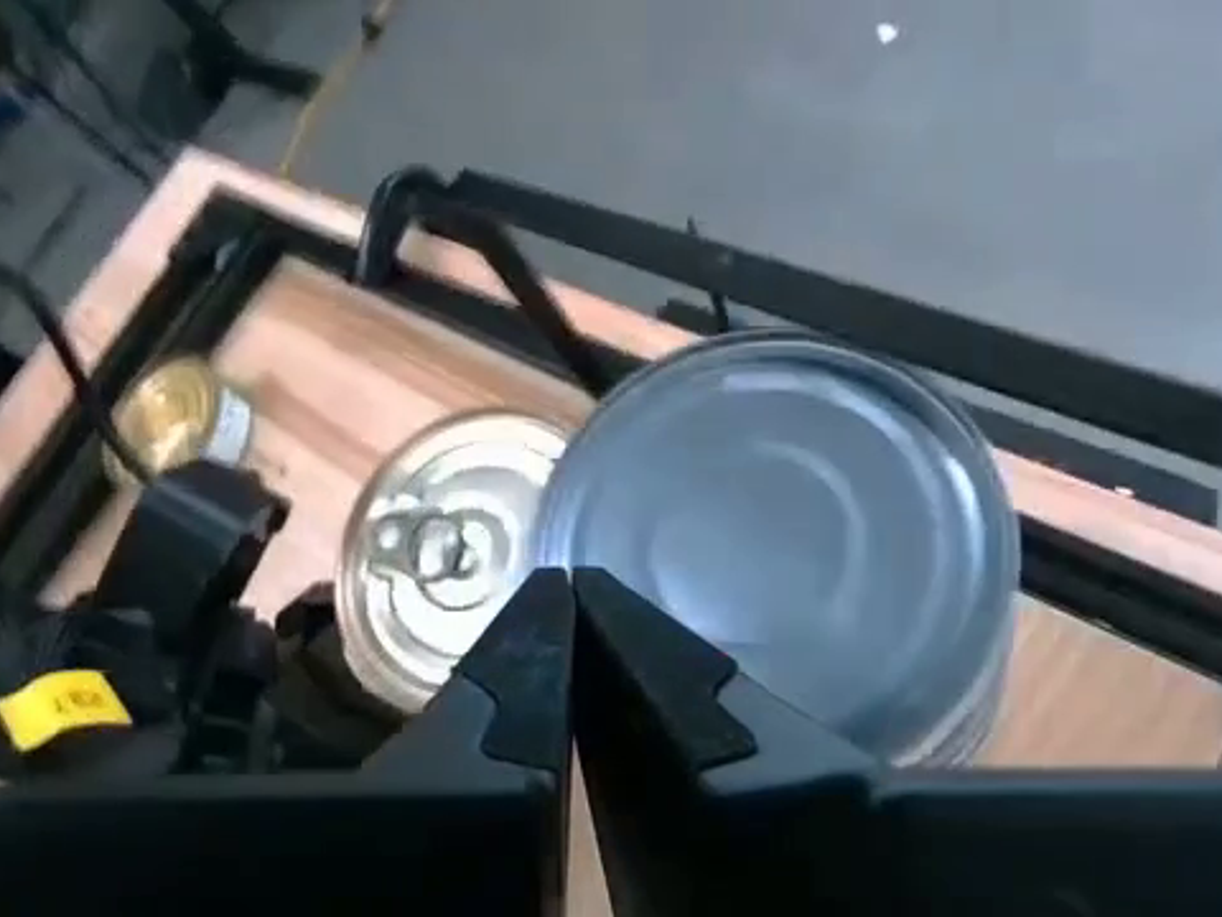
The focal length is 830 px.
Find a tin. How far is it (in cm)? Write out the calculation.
Position in the image: (441, 520)
Edges: (347, 659), (531, 419)
Apparent size = √((531 − 347)² + (659 − 419)²) = 302 px
True size ≈ 8.4 cm
Depth = focal length × true size ÷ apparent size = 830 × 8.4 ÷ 302 = 23.1 cm
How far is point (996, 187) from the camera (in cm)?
121.7
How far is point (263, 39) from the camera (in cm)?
234.8
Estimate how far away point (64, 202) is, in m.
2.527
